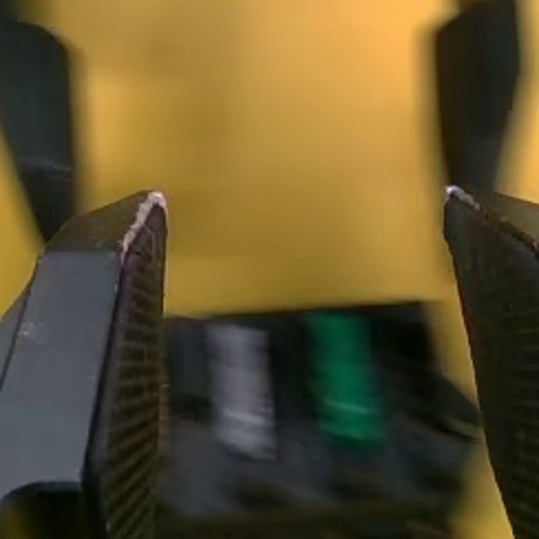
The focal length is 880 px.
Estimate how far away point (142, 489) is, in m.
0.07
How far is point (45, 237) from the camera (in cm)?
15.9
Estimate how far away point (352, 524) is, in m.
0.14
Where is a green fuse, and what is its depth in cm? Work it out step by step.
Position in the image: (345, 389)
Opposite edges: (333, 311), (353, 440)
Apparent size = √((353 − 333)² + (440 − 311)²) = 131 px
Physical size ≈ 2.1 cm
Depth = focal length × physical size / apparent size = 880 × 2.1 / 131 = 14.1 cm
